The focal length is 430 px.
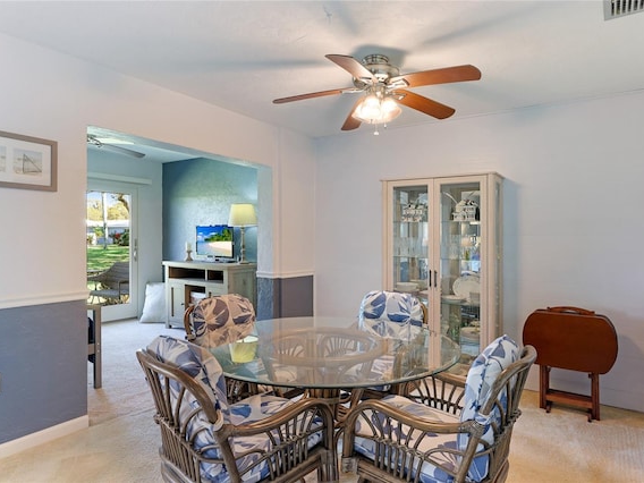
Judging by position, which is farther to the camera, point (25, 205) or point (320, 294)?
point (320, 294)

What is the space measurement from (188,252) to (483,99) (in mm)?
4361

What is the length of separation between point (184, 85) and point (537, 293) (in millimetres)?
3231

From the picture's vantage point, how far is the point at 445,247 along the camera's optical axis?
3724 mm

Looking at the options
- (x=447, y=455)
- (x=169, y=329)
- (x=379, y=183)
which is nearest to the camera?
(x=447, y=455)

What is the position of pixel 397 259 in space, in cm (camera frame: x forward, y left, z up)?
(397, -70, -16)

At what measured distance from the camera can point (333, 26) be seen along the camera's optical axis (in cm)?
220

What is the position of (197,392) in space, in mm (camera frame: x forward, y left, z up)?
(1359, 391, -478)

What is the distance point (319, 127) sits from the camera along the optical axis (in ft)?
13.9

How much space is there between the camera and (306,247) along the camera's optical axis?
4631 mm

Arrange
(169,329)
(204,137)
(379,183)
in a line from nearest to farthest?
(204,137) < (379,183) < (169,329)

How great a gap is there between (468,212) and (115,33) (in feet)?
9.30

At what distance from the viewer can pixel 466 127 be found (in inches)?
151

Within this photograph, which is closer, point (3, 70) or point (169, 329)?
point (3, 70)

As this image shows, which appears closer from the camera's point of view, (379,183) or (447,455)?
(447,455)

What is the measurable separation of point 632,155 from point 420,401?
2487mm

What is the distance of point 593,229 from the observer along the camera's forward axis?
10.8 feet

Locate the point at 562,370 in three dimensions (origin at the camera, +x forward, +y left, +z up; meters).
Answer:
(3.39, -1.94, -1.04)

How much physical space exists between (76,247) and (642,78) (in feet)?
12.9

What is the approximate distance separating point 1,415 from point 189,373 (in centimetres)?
175

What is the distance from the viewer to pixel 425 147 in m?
4.05

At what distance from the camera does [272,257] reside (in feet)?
14.1

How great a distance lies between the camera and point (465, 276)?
366cm
